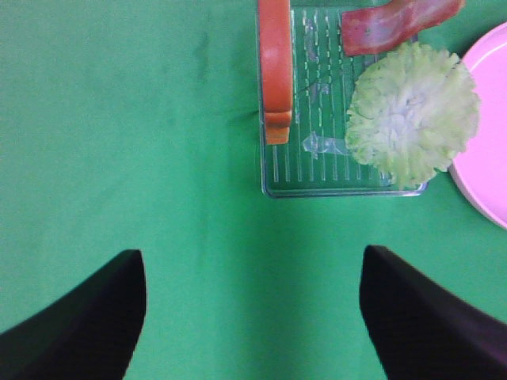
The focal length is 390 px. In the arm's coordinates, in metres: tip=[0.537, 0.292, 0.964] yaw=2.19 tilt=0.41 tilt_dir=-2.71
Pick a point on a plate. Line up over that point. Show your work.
Plate: at (478, 170)
Spot straight below the gripper: (225, 217)
Offset right in the picture ≈ 0.231 m
Offset up in the picture ≈ 0.047 m
Picture right, in the arm's axes = (cos(yaw), sin(yaw)) = (cos(2.19), sin(2.19)) = (-0.580, 0.814)
Picture up, in the arm's axes = (-sin(yaw), cos(yaw)) = (-0.814, -0.580)
Move = offset right × picture right + offset up × picture up = 0.231 × (-0.580, 0.814) + 0.047 × (-0.814, -0.580) = (-0.172, 0.161) m
Goal = tip + move = (0.537, 0.292) + (-0.172, 0.161) = (0.365, 0.453) m
Length of the move = √((-0.172)² + 0.161²) = 0.236 m
Lined up before moving (within 0.02 m)? 0.236 ≥ 0.02, so no
